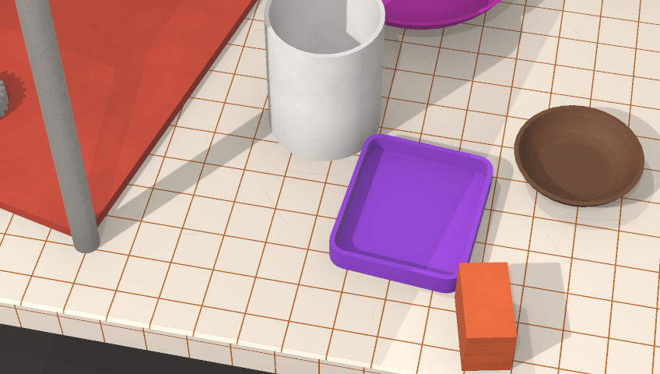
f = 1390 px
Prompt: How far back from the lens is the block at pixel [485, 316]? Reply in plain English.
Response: I'd estimate 80.7 cm.

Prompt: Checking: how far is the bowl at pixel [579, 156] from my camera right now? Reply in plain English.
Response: That's 92.4 cm.

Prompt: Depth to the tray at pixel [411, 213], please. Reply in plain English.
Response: The tray at pixel [411, 213] sits about 89.6 cm away.

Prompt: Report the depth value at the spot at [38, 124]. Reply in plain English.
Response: 93.5 cm.

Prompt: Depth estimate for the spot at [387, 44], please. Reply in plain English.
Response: That's 99.3 cm.

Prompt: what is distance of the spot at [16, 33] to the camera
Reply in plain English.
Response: Estimated at 98.7 cm.

